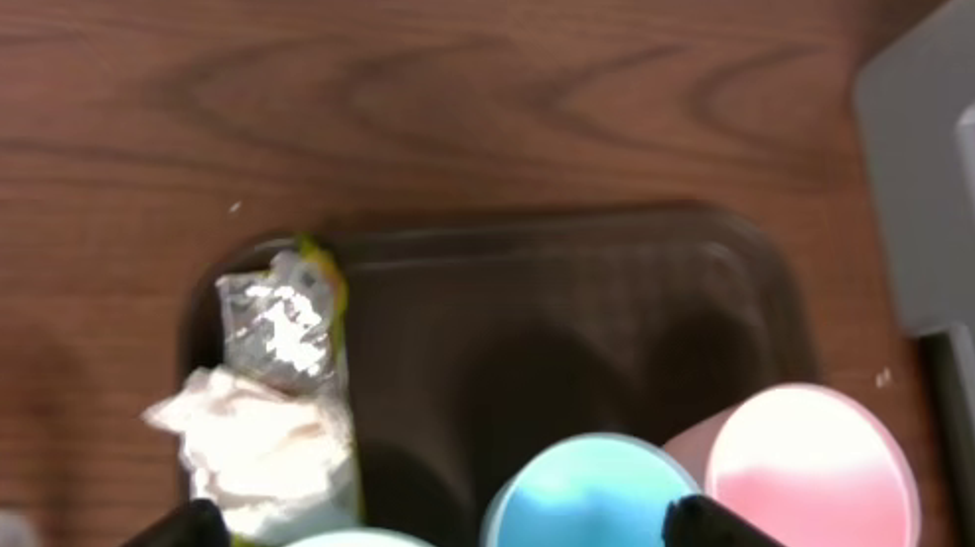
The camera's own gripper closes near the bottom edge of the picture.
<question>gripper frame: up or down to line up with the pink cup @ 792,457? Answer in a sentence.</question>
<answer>To aim directly at the pink cup @ 792,457, the end effector must shift, in its own frame, down.</answer>
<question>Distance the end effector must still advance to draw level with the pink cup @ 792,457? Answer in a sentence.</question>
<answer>Moving straight along its axis, the tool tip reaches the level of the pink cup @ 792,457 after 0.129 meters.</answer>
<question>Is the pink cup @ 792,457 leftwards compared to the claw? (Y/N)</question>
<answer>N</answer>
